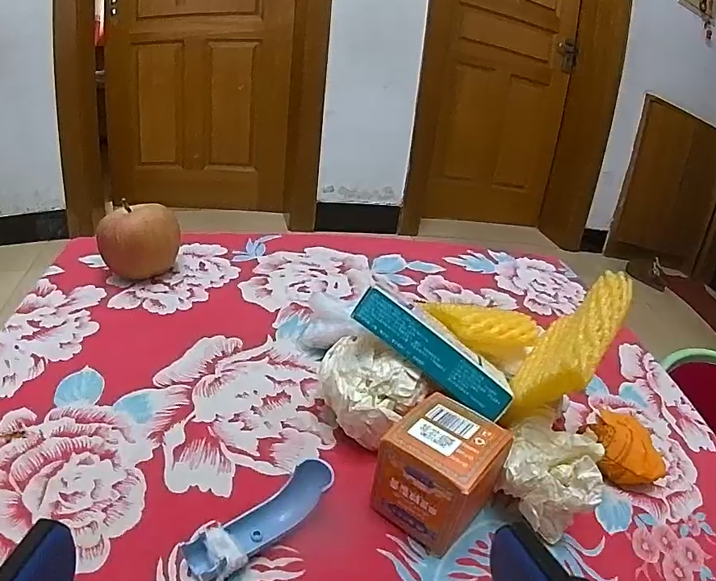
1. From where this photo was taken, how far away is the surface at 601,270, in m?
2.184
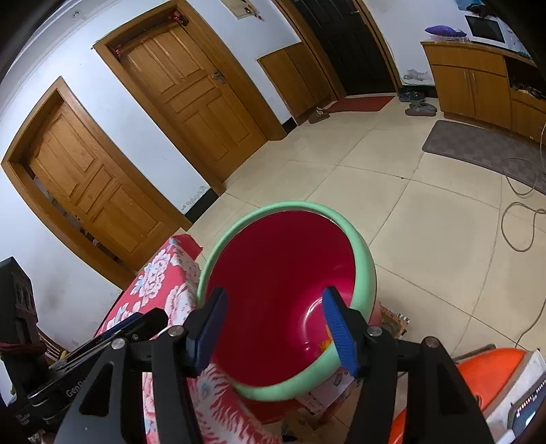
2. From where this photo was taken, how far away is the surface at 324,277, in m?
0.400
